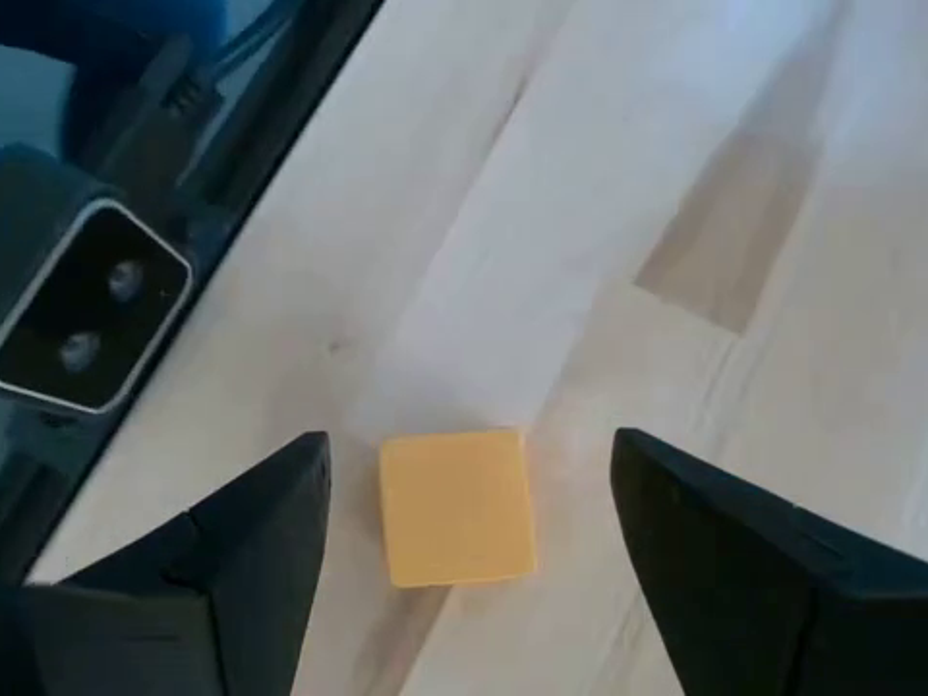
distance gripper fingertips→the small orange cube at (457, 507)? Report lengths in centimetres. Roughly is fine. ~2 centimetres.
